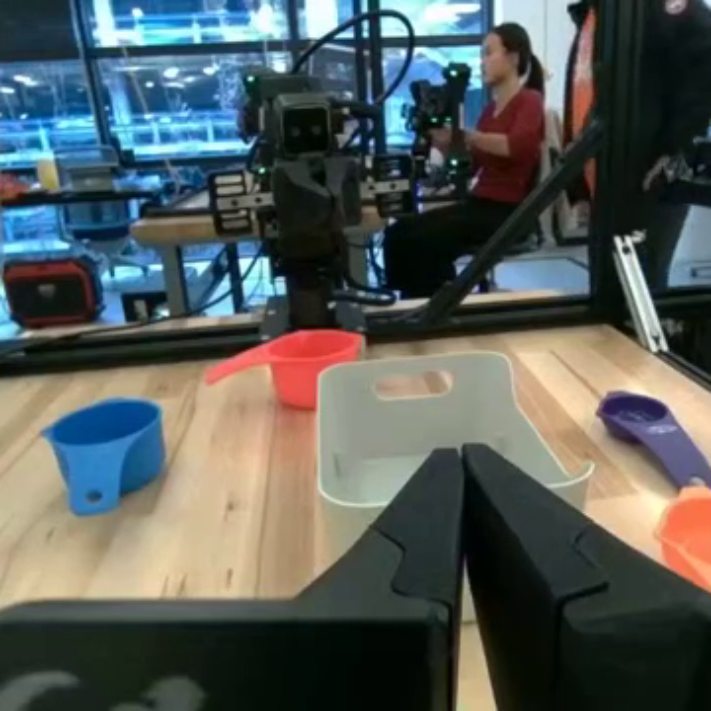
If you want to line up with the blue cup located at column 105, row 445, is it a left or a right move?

left

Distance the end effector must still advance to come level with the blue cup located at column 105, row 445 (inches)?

11 in

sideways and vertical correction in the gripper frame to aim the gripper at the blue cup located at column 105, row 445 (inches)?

left 8 in, down 6 in

